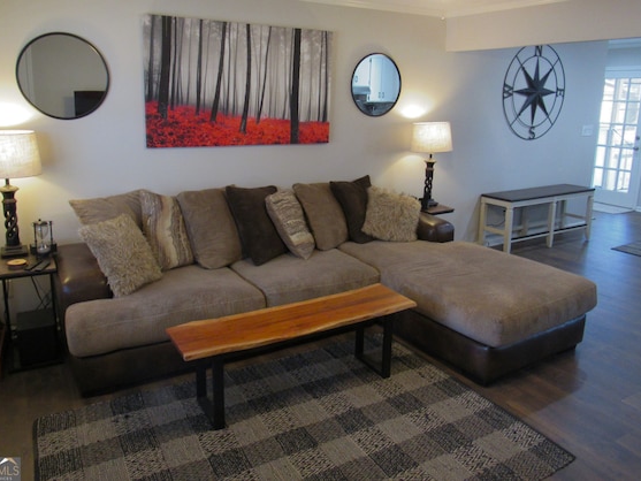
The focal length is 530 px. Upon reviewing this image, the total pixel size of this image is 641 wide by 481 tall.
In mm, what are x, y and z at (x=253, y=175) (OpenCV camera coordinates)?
(-521, -508, 4107)

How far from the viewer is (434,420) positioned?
264 cm

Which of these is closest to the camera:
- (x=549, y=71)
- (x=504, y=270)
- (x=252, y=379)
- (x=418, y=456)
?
(x=418, y=456)

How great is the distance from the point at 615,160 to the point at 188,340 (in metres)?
7.71

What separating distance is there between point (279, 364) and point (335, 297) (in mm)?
558

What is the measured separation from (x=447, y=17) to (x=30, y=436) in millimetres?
4533

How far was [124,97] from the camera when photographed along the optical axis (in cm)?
348

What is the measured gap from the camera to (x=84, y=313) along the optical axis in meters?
2.69

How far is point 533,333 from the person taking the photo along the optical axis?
3.02 m

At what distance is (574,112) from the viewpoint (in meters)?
6.21

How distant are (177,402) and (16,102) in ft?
6.73

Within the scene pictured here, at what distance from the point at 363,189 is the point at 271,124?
0.91 meters

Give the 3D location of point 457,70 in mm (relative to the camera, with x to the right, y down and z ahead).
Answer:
(1313, -1628, 5054)

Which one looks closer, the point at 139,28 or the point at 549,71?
the point at 139,28

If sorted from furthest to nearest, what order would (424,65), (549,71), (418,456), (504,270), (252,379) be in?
(549,71) > (424,65) > (504,270) > (252,379) > (418,456)

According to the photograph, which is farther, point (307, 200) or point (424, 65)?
point (424, 65)

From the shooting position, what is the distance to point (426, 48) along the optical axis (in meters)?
4.79

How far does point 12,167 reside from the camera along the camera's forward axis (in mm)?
2938

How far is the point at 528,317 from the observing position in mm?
2973

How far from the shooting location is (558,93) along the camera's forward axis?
5984mm

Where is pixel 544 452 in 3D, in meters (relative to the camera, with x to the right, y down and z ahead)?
(1.03, 0.98, 2.43)

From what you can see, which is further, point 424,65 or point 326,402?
point 424,65

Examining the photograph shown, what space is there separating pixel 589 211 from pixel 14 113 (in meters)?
5.78
